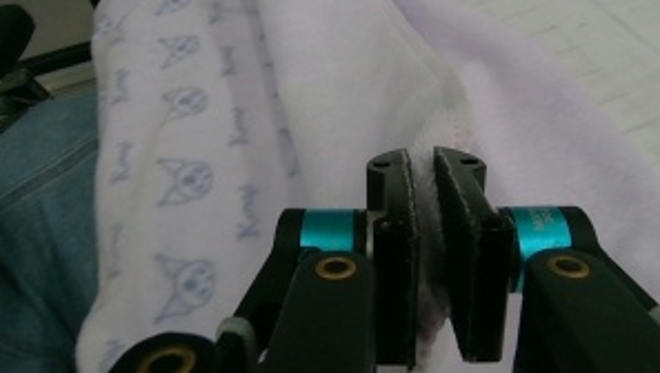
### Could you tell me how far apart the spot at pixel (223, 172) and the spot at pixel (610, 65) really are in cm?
19.5 centimeters

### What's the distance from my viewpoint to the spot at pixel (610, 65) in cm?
22.6 centimeters

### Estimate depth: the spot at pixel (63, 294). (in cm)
37.5 centimeters

